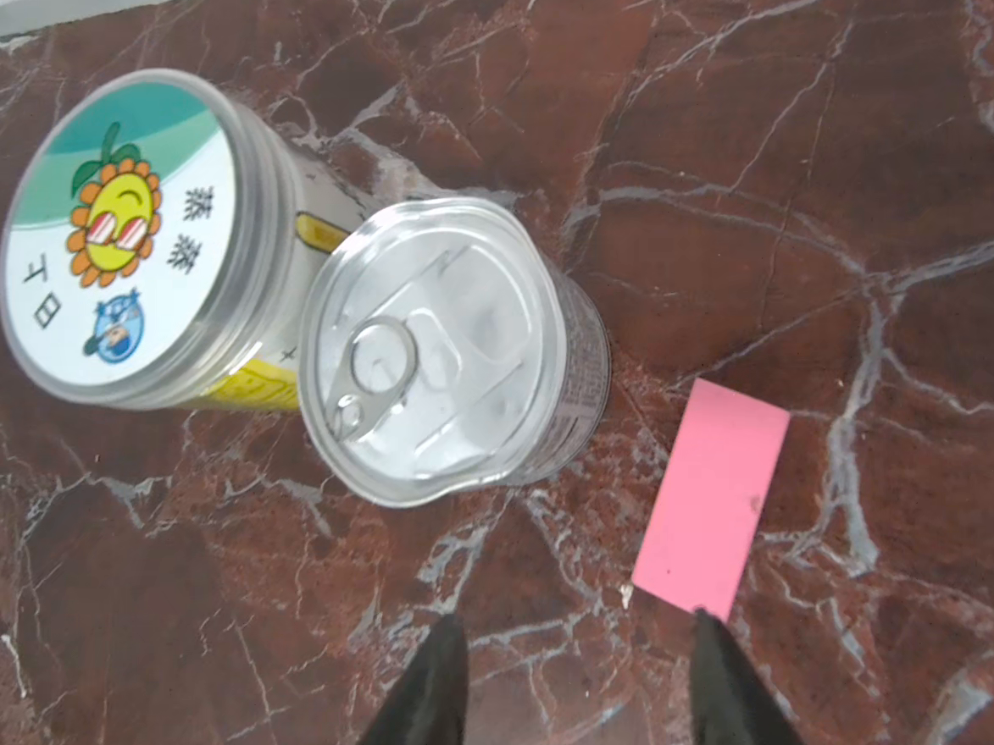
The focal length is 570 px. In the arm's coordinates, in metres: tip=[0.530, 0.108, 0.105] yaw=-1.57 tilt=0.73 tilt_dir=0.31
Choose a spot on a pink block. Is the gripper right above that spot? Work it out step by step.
Pink block: at (710, 496)
Where the gripper would land: (647, 556)
Offset right in the picture ≈ 0.019 m
Offset up in the picture ≈ 0.016 m
Picture right, in the arm's axes = (cos(yaw), sin(yaw)) = (cos(-1.57), sin(-1.57)) = (0.001, -1.000)
Picture up, in the arm's axes = (-sin(yaw), cos(yaw)) = (1.000, 0.001)
Move = offset right × picture right + offset up × picture up = 0.019 × (0.001, -1.000) + 0.016 × (1.000, 0.001) = (0.016, -0.019) m
Goal = tip + move = (0.530, 0.108) + (0.016, -0.019) = (0.546, 0.089) m
Length of the move = √(0.016² + (-0.019)²) = 0.025 m
Lined up (within 0.02 m)? 0.025 ≥ 0.02, so no
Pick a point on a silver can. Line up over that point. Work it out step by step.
Silver can: at (435, 345)
Where the gripper would land: (647, 556)
Offset right in the picture ≈ -0.046 m
Offset up in the picture ≈ 0.052 m
Picture right, in the arm's axes = (cos(yaw), sin(yaw)) = (cos(-1.57), sin(-1.57)) = (0.001, -1.000)
Picture up, in the arm's axes = (-sin(yaw), cos(yaw)) = (1.000, 0.001)
Move = offset right × picture right + offset up × picture up = -0.046 × (0.001, -1.000) + 0.052 × (1.000, 0.001) = (0.052, 0.046) m
Goal = tip + move = (0.530, 0.108) + (0.052, 0.046) = (0.582, 0.154) m
Length of the move = √(0.052² + 0.046²) = 0.069 m
Lined up to begin with (within 0.02 m)? 0.069 ≥ 0.02, so no
